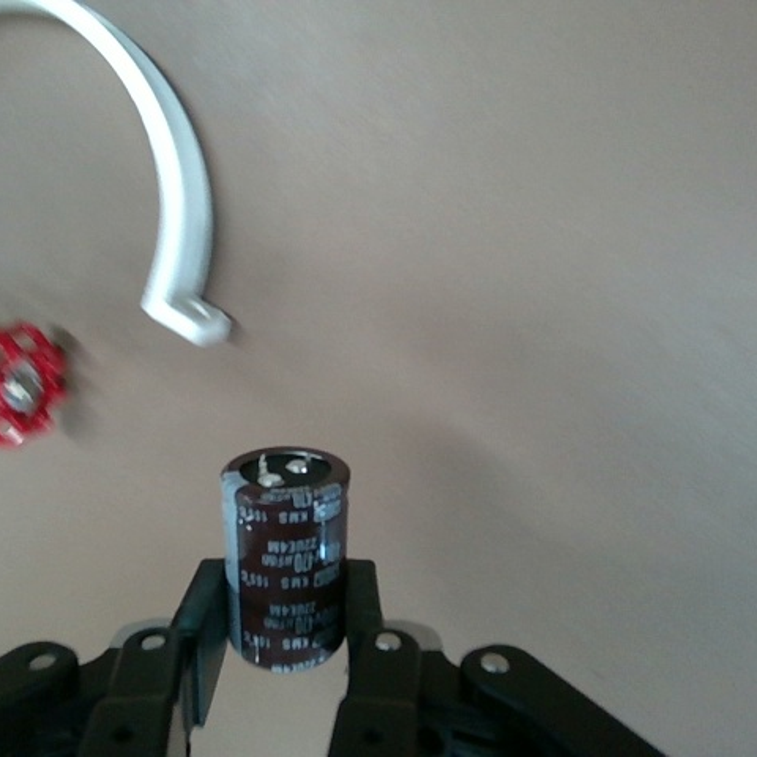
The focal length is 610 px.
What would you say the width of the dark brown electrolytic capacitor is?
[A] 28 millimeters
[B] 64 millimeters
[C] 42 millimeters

[A]

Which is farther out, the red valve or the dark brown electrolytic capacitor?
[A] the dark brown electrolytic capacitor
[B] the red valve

[B]

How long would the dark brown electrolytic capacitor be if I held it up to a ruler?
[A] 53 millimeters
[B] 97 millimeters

[A]

